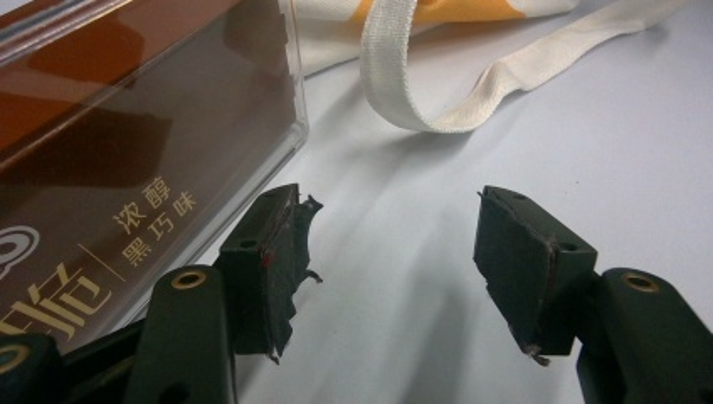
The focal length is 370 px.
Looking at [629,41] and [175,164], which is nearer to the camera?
[175,164]

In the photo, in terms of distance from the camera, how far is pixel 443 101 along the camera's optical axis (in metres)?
0.166

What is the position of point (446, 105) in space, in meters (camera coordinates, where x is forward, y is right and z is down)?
(0.165, 0.041, -0.044)

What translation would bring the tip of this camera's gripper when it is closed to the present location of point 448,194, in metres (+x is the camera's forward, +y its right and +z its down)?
(0.026, 0.024, -0.005)

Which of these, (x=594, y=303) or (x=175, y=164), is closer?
(x=594, y=303)

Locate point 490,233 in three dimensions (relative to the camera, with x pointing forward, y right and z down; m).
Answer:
(0.086, 0.032, 0.007)

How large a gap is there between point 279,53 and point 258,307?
8.4 centimetres

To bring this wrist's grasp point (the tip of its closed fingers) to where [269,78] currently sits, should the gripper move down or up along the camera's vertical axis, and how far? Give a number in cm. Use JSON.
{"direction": "up", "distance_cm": 4.2}

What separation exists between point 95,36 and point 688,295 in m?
0.175

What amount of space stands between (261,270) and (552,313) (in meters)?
0.056

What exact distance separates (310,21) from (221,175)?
0.082 meters

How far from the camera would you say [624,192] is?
0.139 m

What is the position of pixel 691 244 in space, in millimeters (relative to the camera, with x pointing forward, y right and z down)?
(127, 117, 15)

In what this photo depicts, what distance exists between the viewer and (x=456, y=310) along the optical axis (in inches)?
4.43

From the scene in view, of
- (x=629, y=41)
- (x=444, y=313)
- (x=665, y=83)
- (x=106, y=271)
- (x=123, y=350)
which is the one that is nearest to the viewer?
(x=123, y=350)

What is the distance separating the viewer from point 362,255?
123 millimetres

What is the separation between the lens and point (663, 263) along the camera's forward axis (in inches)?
4.83

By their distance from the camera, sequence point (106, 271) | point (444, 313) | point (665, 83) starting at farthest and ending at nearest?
point (665, 83), point (444, 313), point (106, 271)

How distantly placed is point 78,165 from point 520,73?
17.3cm

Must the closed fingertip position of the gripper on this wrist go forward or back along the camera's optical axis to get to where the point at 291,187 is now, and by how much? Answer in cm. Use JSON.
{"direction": "back", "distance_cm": 1.8}

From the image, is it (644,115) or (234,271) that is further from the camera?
(644,115)

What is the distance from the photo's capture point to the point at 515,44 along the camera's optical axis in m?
0.192

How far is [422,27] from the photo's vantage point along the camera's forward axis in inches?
7.34

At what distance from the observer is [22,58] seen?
0.060 meters

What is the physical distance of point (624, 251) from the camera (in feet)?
0.410

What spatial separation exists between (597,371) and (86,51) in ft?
0.358

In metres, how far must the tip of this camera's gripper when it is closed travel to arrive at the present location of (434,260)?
0.026
